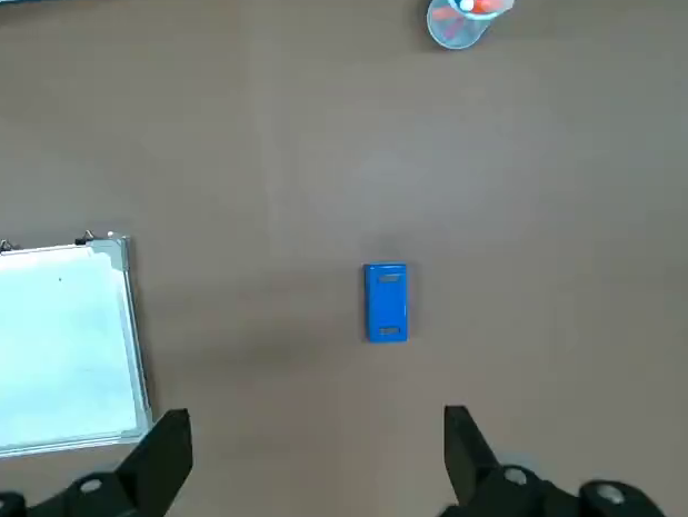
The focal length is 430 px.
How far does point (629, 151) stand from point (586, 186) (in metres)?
0.078

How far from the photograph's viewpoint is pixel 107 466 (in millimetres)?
634

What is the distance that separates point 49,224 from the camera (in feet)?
1.972

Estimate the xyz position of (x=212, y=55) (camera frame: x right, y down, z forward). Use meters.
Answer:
(-0.179, -0.278, 0.584)

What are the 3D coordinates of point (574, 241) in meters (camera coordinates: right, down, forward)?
(0.332, -0.024, 0.617)

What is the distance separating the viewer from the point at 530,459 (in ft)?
2.119

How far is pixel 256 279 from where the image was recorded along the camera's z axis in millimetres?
614

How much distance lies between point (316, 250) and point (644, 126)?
0.497 meters

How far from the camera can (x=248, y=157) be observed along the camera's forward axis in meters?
0.598

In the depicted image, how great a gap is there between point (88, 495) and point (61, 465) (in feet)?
2.291

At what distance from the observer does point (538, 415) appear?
25.18 inches

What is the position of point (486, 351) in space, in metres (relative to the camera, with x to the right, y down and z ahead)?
(0.209, 0.137, 0.629)

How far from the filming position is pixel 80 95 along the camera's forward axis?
586 mm

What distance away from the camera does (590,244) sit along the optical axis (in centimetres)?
61.8

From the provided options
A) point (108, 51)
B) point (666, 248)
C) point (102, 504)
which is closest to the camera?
point (102, 504)

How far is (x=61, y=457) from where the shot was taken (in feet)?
2.073

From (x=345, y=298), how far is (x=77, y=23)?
522 mm

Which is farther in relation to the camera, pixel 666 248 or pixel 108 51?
pixel 666 248

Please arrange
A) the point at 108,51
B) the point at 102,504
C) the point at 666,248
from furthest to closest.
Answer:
the point at 666,248 > the point at 108,51 > the point at 102,504

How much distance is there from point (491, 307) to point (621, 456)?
1.021 ft

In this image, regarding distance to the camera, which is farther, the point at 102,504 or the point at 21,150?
the point at 21,150

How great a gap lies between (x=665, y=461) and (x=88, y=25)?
1045mm
